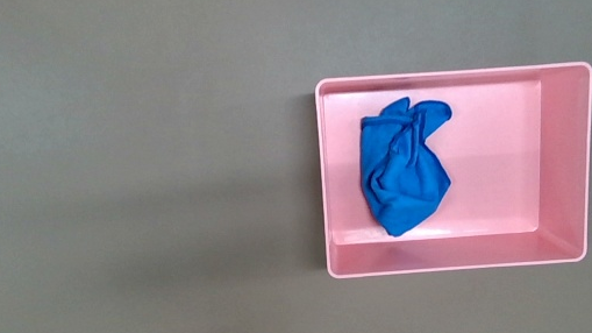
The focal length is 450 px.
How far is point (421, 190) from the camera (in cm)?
61.2
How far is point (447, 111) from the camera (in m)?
0.609
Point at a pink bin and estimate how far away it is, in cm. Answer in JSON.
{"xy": [513, 144], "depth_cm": 62.3}
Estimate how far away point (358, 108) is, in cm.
61.6
